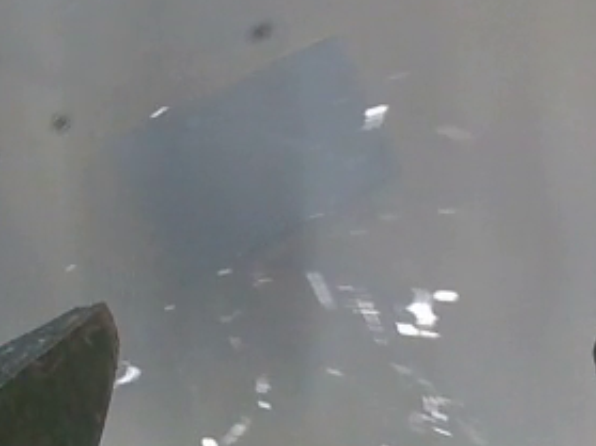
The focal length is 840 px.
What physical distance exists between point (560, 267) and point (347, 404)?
0.089 metres

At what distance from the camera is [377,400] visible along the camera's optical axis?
27.2 centimetres

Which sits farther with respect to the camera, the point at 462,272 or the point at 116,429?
the point at 462,272

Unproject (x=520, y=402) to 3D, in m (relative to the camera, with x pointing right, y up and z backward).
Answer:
(0.077, -0.062, -0.281)

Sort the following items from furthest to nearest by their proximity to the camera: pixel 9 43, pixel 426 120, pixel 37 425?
1. pixel 426 120
2. pixel 9 43
3. pixel 37 425

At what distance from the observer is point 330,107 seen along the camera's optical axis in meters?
0.273

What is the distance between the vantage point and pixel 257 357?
0.872 ft

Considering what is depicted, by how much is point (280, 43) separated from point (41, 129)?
7.8cm

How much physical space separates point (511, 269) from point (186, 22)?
135 mm

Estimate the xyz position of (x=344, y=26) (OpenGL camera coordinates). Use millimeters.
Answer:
(16, 65, -275)

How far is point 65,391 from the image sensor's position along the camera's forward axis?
126 mm

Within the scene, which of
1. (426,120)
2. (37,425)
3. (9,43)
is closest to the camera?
(37,425)

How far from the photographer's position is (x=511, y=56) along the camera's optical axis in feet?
0.933

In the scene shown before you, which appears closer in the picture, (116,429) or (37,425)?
(37,425)

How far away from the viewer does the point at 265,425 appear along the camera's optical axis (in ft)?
0.870

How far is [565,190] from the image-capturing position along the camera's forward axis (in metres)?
0.286

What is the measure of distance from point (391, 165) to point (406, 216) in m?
0.018

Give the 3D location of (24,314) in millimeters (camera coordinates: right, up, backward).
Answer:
(-80, -27, -254)

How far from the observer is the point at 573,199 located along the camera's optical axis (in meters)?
0.287

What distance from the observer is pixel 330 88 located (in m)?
0.273

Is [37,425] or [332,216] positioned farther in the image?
[332,216]

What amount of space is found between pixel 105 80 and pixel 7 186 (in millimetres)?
43

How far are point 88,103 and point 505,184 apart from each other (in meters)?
0.138
